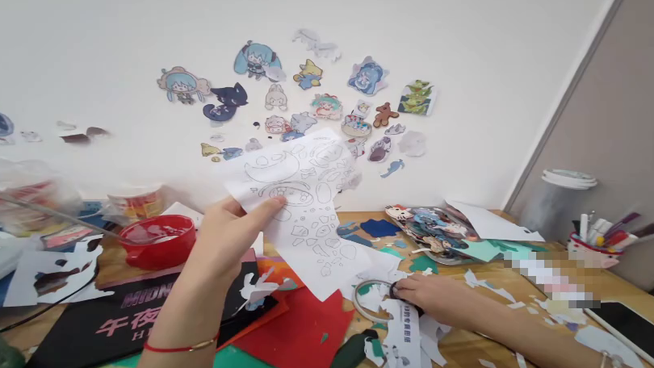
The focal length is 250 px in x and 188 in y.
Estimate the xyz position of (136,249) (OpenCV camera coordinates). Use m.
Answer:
(-0.296, 0.134, 0.422)

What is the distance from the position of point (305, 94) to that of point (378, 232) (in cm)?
45.3

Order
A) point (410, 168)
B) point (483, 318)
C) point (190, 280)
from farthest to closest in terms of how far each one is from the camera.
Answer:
point (410, 168) > point (483, 318) > point (190, 280)

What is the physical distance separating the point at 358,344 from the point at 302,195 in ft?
0.873

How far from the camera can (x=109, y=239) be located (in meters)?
0.510

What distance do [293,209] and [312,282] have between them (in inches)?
3.84

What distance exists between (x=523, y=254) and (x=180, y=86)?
827mm

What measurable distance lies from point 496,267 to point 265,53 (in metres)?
0.726

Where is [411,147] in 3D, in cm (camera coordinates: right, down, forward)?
(21.3, -12.3, 62.6)

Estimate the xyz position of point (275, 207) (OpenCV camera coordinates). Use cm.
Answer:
(-5.1, 3.1, 26.3)

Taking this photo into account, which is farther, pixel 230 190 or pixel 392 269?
pixel 392 269

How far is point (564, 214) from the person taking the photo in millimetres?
591

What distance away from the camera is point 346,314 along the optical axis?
388 mm

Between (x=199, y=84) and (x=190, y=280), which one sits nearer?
(x=190, y=280)

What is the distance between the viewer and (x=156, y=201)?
556 mm

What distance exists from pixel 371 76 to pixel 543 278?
2.059 ft

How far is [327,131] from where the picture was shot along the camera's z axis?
0.311 meters

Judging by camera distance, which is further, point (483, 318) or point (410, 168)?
point (410, 168)

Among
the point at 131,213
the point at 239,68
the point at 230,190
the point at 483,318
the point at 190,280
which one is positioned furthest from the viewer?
the point at 131,213

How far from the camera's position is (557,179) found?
0.567 metres

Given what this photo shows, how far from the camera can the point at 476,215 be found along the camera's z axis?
653mm

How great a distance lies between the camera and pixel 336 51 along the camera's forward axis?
0.478 meters

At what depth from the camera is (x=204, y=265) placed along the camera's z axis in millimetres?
211
